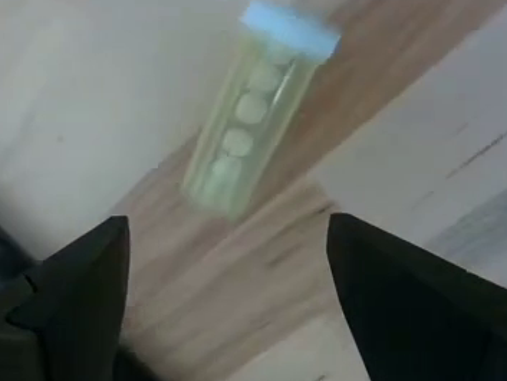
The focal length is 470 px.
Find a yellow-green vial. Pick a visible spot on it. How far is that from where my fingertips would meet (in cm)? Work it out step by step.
Where the fingertips would meet: at (228, 237), depth ≈ 11.0 cm
Yellow-green vial: at (250, 127), depth ≈ 15.5 cm
Ahead = object depth - fingertip depth = 15.5 - 11.0 = 4.5 cm
Right of the fingertips ≈ 1.2 cm
Down from the fingertips ≈ -2.8 cm
Distance = sqrt(ahead^2 + right^2 + down^2) = sqrt(4.5^2 + 1.2^2 + (-2.8)^2) = 5.4 cm
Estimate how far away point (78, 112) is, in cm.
16.7
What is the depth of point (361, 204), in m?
0.154
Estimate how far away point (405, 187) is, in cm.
14.9
